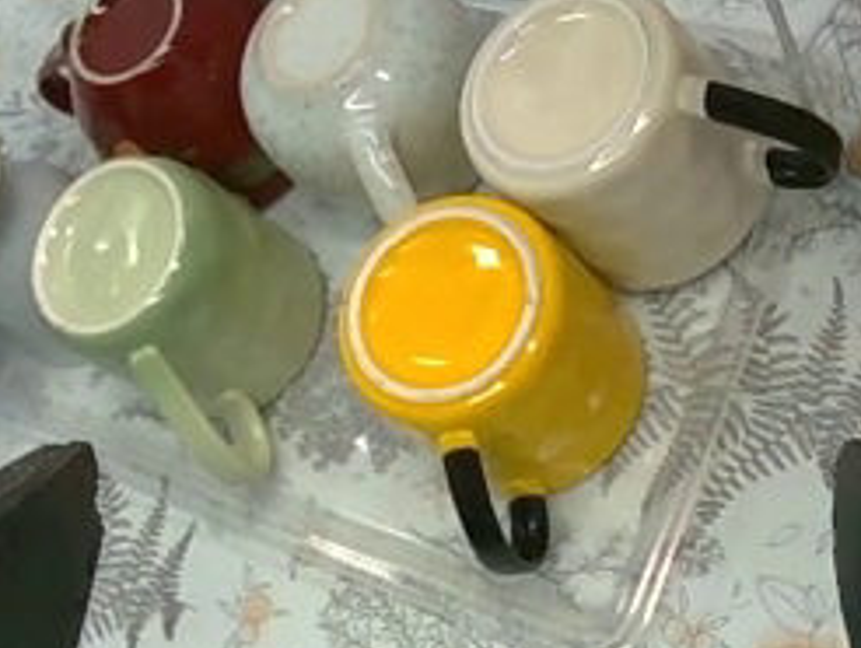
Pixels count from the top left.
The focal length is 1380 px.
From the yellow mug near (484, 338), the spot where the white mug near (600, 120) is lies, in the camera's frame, 38 millimeters to the right, 70 millimeters up and 6 millimeters forward.
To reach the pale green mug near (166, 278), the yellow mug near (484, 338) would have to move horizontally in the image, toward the left.
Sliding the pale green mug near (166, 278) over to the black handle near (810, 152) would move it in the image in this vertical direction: up.
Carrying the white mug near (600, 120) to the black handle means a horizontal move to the right in the frame.
